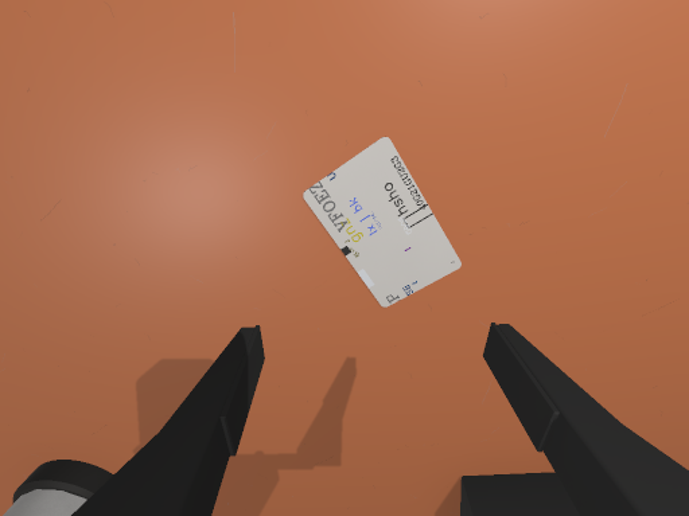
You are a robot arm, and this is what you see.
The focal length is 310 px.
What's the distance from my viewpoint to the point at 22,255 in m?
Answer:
0.188
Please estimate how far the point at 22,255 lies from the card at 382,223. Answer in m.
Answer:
0.219
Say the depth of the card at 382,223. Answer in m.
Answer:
0.171
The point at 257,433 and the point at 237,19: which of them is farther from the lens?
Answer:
point at 257,433
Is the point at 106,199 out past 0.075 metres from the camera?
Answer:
Yes
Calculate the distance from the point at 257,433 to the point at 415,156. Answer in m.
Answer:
0.232
